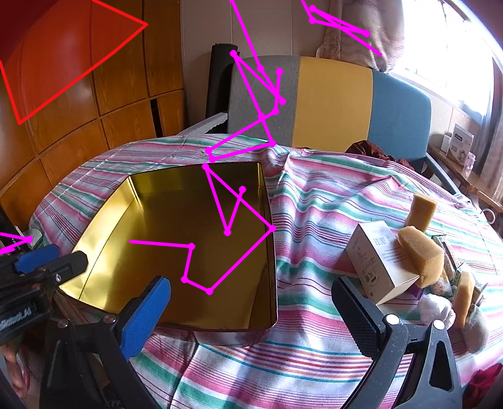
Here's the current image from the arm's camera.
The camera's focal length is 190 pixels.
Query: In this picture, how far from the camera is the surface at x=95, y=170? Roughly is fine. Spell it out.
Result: Fifty centimetres
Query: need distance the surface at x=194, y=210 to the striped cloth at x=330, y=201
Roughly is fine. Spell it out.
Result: Twenty-three centimetres
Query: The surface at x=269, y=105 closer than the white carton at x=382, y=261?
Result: Nope
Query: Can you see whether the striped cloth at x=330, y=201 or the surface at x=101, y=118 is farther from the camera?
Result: The surface at x=101, y=118
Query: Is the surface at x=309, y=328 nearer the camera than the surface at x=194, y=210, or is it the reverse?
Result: The surface at x=309, y=328
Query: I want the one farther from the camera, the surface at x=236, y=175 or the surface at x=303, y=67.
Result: The surface at x=303, y=67
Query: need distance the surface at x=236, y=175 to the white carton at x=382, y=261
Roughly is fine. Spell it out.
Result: Twenty-six centimetres
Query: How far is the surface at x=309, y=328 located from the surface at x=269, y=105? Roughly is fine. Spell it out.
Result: Ninety-six centimetres
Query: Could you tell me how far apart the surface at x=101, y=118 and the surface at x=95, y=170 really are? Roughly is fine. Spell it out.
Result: Forty-one centimetres
